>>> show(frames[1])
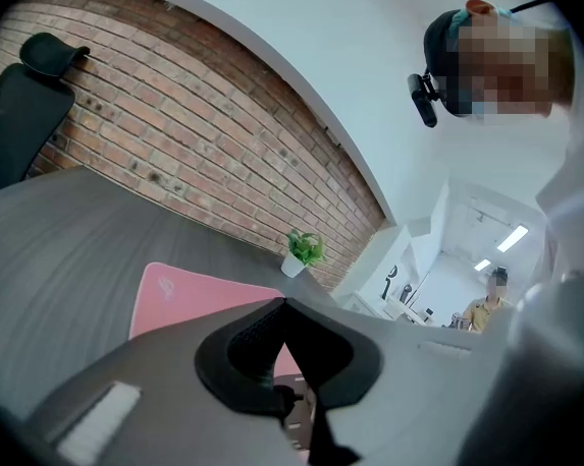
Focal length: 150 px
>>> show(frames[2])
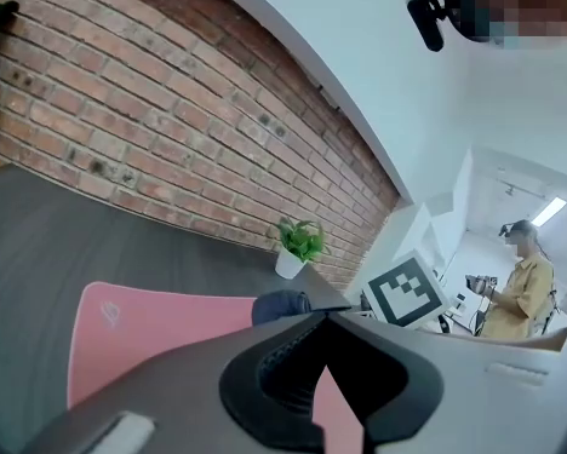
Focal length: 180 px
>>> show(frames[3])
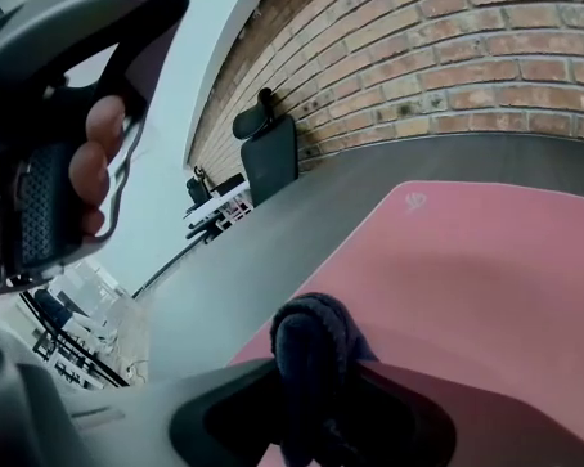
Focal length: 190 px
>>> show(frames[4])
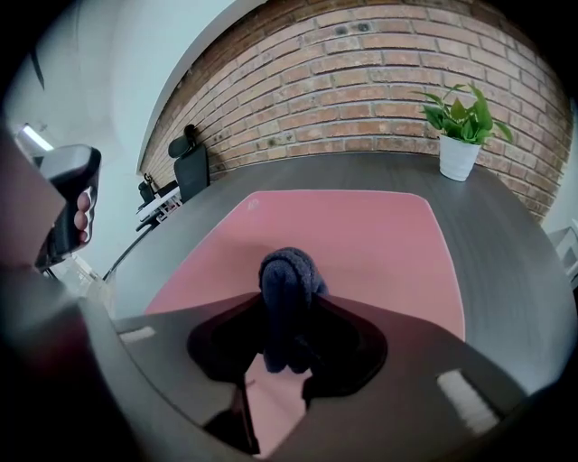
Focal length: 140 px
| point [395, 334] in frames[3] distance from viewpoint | 0.113 metres |
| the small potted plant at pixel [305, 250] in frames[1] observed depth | 0.684 metres |
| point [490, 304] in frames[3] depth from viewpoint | 0.089 metres |
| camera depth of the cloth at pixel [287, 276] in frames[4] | 0.081 metres |
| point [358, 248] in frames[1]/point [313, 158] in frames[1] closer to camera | Point [313, 158] in frames[1] |
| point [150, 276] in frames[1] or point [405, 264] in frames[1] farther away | Point [405, 264] in frames[1] |
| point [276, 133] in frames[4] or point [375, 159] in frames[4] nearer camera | Point [375, 159] in frames[4] |
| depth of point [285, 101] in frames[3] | 0.821 metres |
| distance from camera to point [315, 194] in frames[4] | 0.281 metres |
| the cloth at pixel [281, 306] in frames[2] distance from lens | 0.226 metres |
